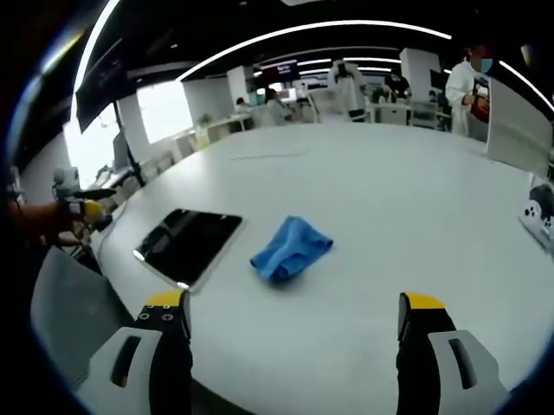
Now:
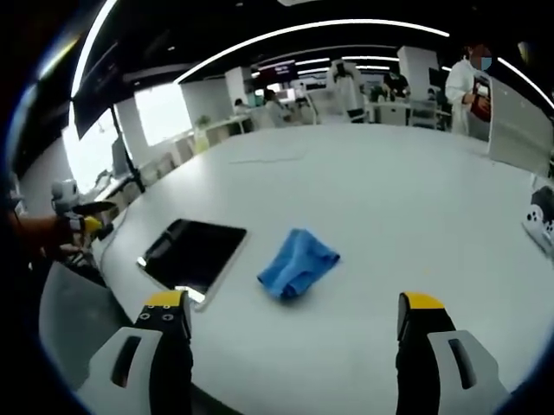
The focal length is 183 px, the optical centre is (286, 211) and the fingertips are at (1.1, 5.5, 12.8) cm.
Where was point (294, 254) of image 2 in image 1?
[288, 238]
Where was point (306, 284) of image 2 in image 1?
[300, 267]
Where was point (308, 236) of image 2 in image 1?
[303, 223]
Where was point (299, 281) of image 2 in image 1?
[292, 262]
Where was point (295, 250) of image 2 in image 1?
[289, 234]
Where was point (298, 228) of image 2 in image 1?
[293, 215]
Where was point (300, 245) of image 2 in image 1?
[294, 230]
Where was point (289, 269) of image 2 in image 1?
[282, 251]
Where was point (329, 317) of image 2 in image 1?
[322, 301]
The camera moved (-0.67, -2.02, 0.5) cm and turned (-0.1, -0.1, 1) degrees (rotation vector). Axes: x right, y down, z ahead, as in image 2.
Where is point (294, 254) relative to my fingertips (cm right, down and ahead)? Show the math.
Match in image 1: (288, 238)
Lens distortion: too large to triangulate
Estimated depth ≈ 23.0 cm
Right of the camera = (x - centre x) * depth / focal length = (294 - 286) * 23.0 / 183 = 1.0 cm
Down from the camera = (y - centre y) * depth / focal length = (254 - 211) * 23.0 / 183 = 5.4 cm
From the fingertips = (right, down, depth) - fingertips = (1.0, 5.4, 23.0) - (1.1, 5.5, 12.8) = (-0.1, -0.1, 10.2) cm
Between the fingers? no
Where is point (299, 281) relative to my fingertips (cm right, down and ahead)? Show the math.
Match in image 1: (292, 262)
Lens distortion: too large to triangulate
Estimated depth ≈ 18.3 cm
Right of the camera ≈ 1.4 cm
Down from the camera ≈ 7.4 cm
From the fingertips = (right, down, depth) - fingertips = (1.4, 7.4, 18.3) - (1.1, 5.5, 12.8) = (0.3, 1.9, 5.5) cm
Between the fingers? no
